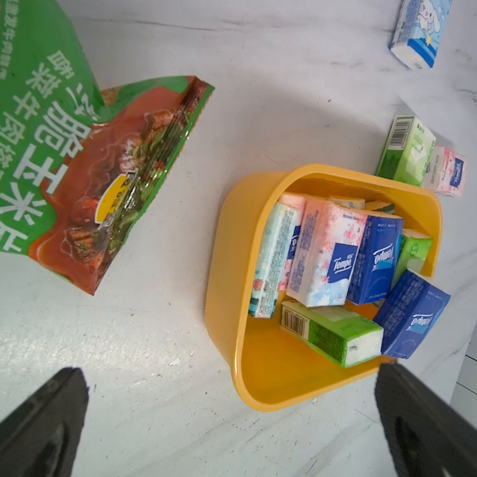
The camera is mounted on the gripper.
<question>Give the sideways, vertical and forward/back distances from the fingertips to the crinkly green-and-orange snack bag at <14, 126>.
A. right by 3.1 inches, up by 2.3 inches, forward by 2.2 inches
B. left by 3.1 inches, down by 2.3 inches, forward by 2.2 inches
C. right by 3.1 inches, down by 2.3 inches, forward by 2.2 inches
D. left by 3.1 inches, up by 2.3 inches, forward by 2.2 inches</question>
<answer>D</answer>
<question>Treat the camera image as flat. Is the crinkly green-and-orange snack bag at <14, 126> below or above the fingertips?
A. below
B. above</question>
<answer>B</answer>
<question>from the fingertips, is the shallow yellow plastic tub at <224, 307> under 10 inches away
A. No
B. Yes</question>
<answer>B</answer>
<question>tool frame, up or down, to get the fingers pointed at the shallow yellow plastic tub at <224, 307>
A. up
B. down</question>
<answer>B</answer>
